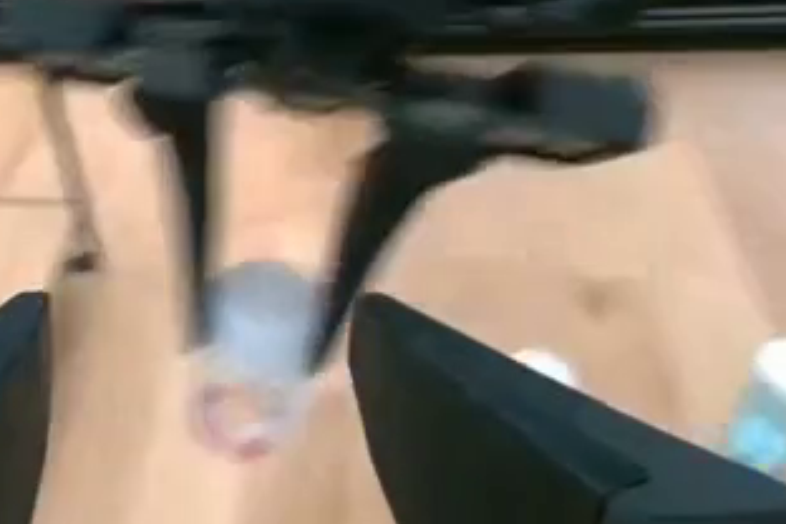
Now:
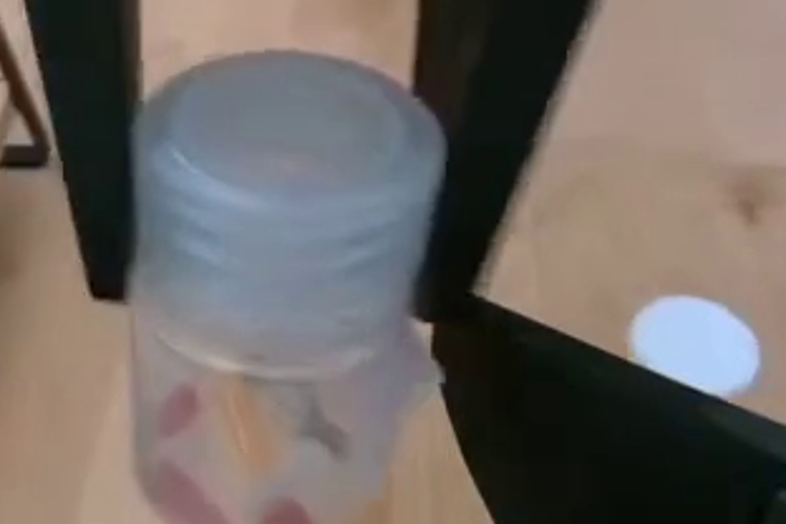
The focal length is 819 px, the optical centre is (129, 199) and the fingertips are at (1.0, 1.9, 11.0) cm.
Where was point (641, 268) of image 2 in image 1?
[512, 333]
